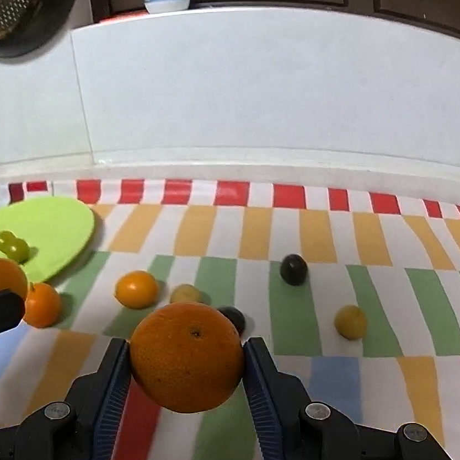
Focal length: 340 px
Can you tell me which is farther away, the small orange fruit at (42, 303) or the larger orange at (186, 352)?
small orange fruit
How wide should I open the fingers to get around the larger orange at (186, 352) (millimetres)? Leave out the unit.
37
